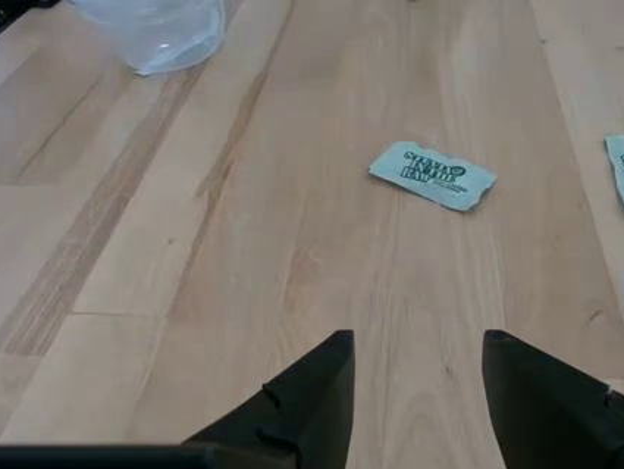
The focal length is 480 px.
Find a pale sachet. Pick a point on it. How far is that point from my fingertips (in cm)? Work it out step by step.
Where the fingertips would meet: at (419, 348), depth ≈ 10.9 cm
Pale sachet: at (445, 178), depth ≈ 24.7 cm
Forward = object depth - fingertip depth = 24.7 - 10.9 = 13.8 cm
Right of the fingertips ≈ 2.7 cm
Down from the fingertips ≈ -6.4 cm
Distance = sqrt(forward^2 + right^2 + down^2) = sqrt(13.8^2 + 2.7^2 + (-6.4)^2) = 15.4 cm
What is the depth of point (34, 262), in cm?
22.5
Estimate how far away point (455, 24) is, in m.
0.358
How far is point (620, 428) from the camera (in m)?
0.062
